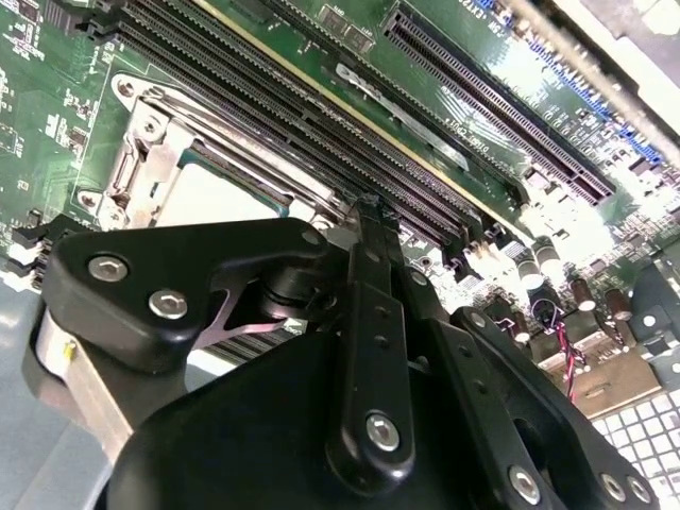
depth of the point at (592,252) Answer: Approx. 6.3 in
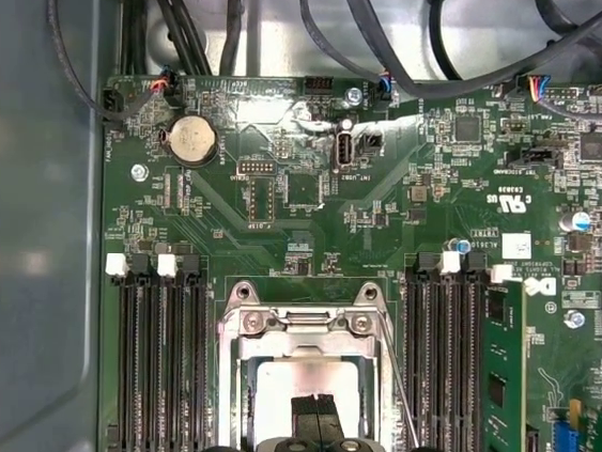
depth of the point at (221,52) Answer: Approx. 8.1 in
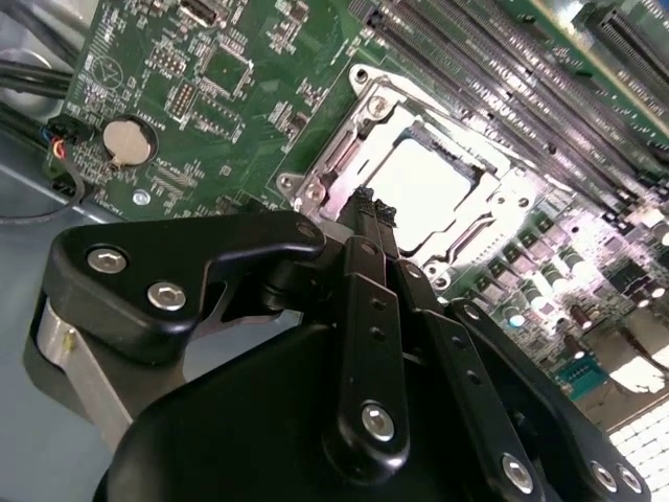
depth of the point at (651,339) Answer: Approx. 8.1 in
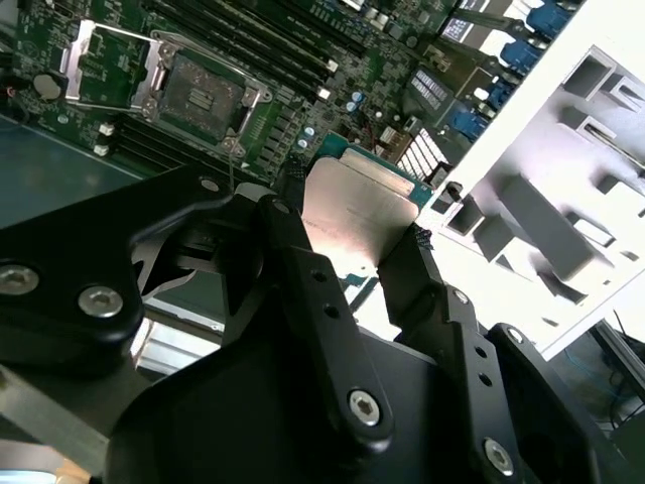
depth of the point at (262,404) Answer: Approx. 2.5 in
